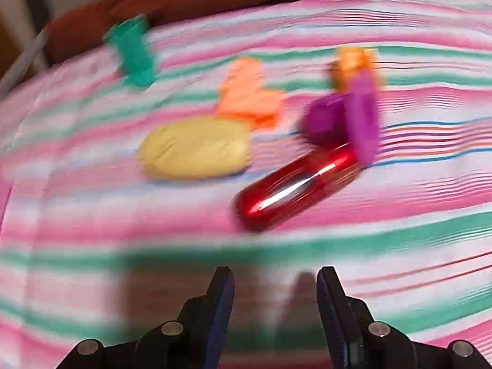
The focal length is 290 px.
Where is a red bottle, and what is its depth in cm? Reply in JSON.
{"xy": [285, 192], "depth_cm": 14.6}
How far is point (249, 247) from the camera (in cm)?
15.4
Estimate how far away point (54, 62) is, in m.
0.338
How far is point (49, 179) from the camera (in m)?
0.207
